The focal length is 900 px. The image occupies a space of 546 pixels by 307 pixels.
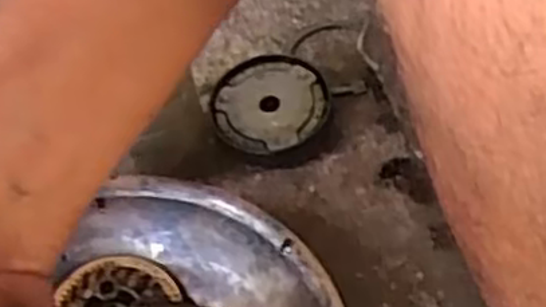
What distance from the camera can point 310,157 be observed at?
796mm

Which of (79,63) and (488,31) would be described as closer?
(488,31)

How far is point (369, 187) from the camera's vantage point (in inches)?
30.21

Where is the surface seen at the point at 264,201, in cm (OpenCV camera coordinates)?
(-0.7, 4.1, 76.8)

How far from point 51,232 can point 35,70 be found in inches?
2.19

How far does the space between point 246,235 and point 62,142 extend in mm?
368

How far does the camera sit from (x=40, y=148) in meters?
0.30

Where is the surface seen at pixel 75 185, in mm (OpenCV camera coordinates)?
(-68, 11, 314)

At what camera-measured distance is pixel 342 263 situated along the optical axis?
2.329 feet

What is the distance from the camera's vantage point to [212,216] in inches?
26.66

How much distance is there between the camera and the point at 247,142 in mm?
779

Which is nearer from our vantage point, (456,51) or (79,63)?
(456,51)

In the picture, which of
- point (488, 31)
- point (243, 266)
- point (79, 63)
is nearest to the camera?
point (488, 31)

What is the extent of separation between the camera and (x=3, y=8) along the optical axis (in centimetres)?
30.3

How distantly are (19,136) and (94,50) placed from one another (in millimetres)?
39

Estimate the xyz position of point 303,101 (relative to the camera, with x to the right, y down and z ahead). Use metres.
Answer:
(0.027, -0.047, 0.799)

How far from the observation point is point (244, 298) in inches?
26.44

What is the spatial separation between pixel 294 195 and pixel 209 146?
3.56 inches

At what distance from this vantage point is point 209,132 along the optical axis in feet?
2.64

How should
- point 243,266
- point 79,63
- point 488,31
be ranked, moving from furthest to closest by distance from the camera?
point 243,266
point 79,63
point 488,31

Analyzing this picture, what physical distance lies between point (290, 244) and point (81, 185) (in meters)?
0.34

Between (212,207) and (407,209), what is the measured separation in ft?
0.56
